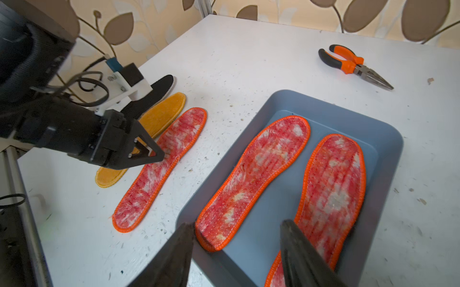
(1) Suppose the photo is turned upside down. Does the yellow insole at 157,118 end up nearer the top than the outer red insole at 334,177?
Solution: no
(2) Pulling a string tight with the black insole at 142,106 as the anchor and the red-speckled insole at 273,150 as the far end, which way does it stretch in the image, left or right?
Solution: right
(3) Which way, right or left in the image, would the yellow insole at 157,118 be shoved if the outer red insole at 334,177 were pushed straight into it?
Solution: left
(4) A robot reported the black insole at 142,106 as the less distant object compared with the red-speckled insole at 273,150. Was that report accurate?
Solution: no
(5) Seen through the back of a slide of this image, which side holds the black insole at 142,106, left or right?
Solution: right
(6) Suppose a radar at the camera lens pinged once. Would the echo off the outer red insole at 334,177 arrive before the echo off the black insole at 142,106?
Solution: yes
